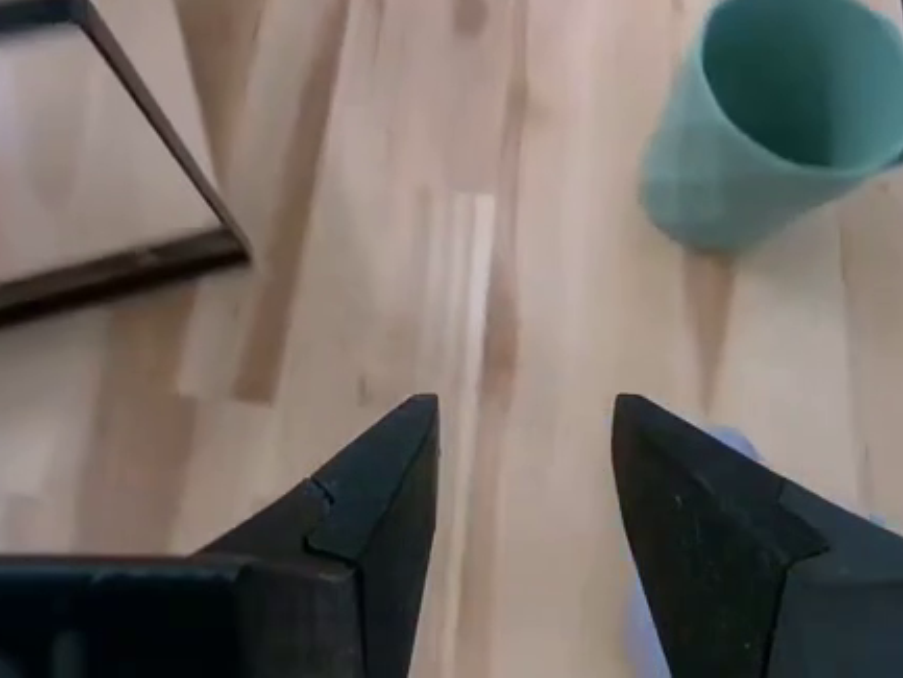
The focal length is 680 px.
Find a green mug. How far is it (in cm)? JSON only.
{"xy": [799, 111], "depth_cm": 30.9}
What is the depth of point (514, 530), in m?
0.29
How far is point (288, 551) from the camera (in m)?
0.06
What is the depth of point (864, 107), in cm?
27.8
